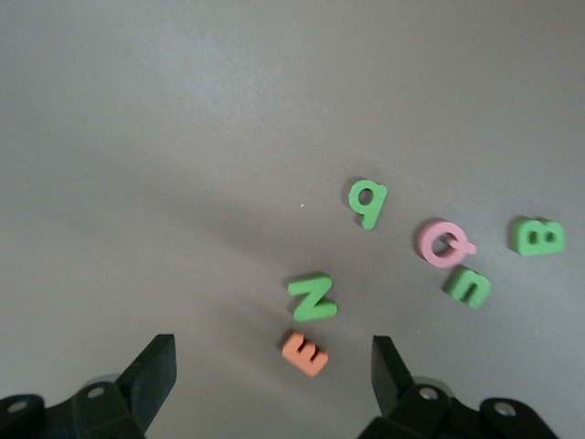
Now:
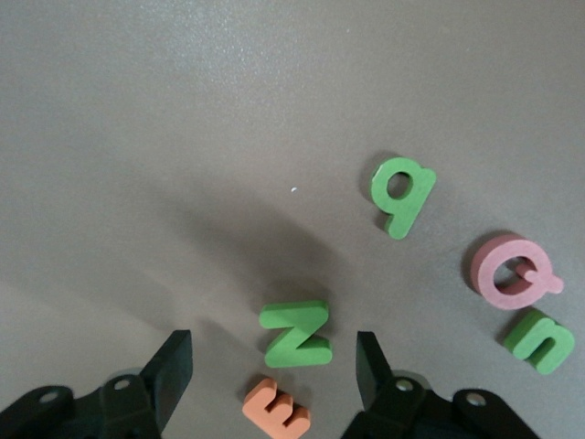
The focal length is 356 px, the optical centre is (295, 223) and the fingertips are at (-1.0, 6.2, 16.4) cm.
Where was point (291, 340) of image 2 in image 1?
[309, 301]
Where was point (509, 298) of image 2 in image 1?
[443, 260]
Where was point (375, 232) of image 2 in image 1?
[355, 227]
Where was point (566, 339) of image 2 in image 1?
[484, 283]
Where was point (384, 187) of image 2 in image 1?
[356, 199]
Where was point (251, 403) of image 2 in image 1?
[287, 348]
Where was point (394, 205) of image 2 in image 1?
[364, 208]
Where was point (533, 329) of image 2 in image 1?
[462, 279]
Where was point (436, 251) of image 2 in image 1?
[394, 234]
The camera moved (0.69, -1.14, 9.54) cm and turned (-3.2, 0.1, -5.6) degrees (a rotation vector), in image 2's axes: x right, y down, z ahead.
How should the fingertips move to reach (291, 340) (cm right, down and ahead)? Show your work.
In image 1: (309, 301)
Lens distortion: small
Corrected for the turn = (309, 301) rotated by (3.2, -0.1, 5.6) degrees = (302, 281)
Disparity in y = 281 - 340 = -59 px
Pixels from centre = 281 - 223 = 58 px
Depth = (focal length * move down - pixels from centre * move ahead) / disparity = (356 * (-1.14) - 58 * 9.54) / (-59) = (-405.84 - 553.32) / (-59) = -959.16 / (-59) = 16.3 cm
Right of the camera = (x - centre x) * depth / focal length = (291 - 295) * 16.3 / 356 = -0.2 cm
Down from the camera = (y - centre y) * depth / focal length = (340 - 223) * 16.3 / 356 = 5.4 cm
From the fingertips = (right, down, depth) - fingertips = (-0.2, 5.4, 16.3) - (-1.0, 6.2, 16.4) = (0.8, -0.8, -0.1) cm
Would closing now pinch that exact spot? yes
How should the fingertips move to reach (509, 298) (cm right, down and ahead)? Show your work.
In image 1: (443, 260)
Lens distortion: small
Corrected for the turn = (443, 260) rotated by (3.2, -0.1, 5.6) degrees = (438, 254)
Disparity in x = 438 - 509 = -71 px
Pixels from centre = 438 - 295 = 143 px
Depth = (focal length * move right - pixels from centre * move ahead) / disparity = (356 * 0.69 - 143 * 9.54) / (-71) = (245.64 - 1364.22) / (-71) = -1118.58 / (-71) = 15.8 cm
Right of the camera = (x - centre x) * depth / focal length = (509 - 295) * 15.8 / 356 = 9.5 cm
Down from the camera = (y - centre y) * depth / focal length = (298 - 223) * 15.8 / 356 = 3.3 cm
From the fingertips = (right, down, depth) - fingertips = (9.5, 3.3, 15.8) - (-1.0, 6.2, 16.4) = (10.5, -2.9, -0.6) cm
Would closing now pinch that exact spot? no
